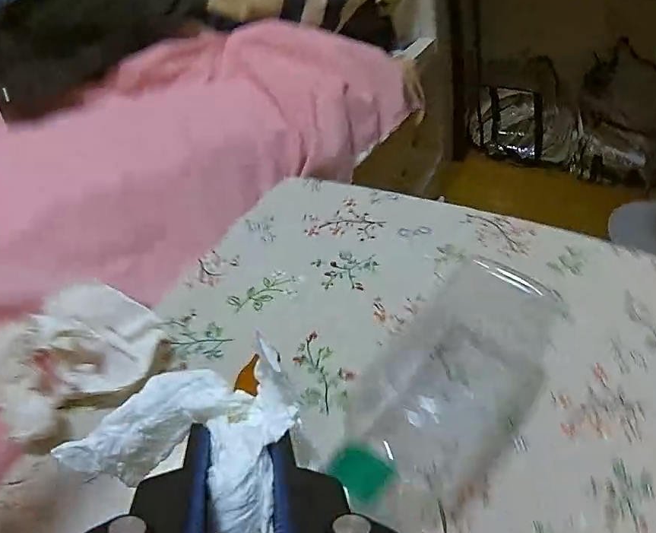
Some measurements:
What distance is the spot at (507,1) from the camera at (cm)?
126.3 centimetres or so.
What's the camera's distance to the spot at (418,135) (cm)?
Estimated at 105.9 centimetres.
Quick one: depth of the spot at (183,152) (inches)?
Maybe 15.1 inches.
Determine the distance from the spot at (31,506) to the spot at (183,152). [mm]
Approximately 303 millimetres.
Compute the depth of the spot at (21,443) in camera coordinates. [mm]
Maybe 206 millimetres.
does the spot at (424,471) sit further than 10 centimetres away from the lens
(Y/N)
Y
